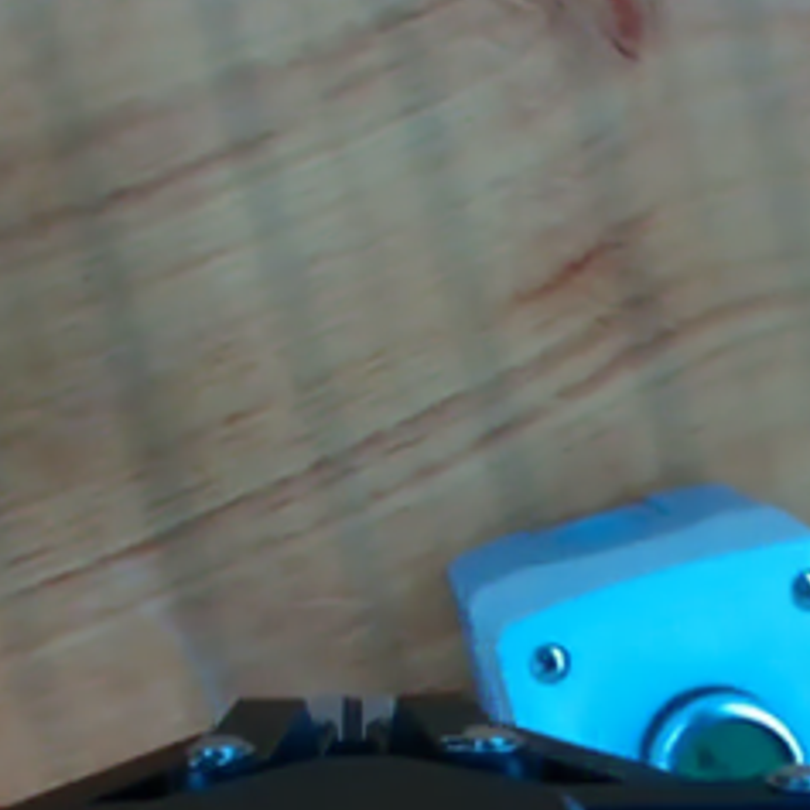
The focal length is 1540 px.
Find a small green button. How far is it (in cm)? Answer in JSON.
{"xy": [733, 750], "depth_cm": 29.0}
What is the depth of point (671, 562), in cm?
30.5
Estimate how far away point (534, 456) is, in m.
0.37
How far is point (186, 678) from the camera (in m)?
0.36
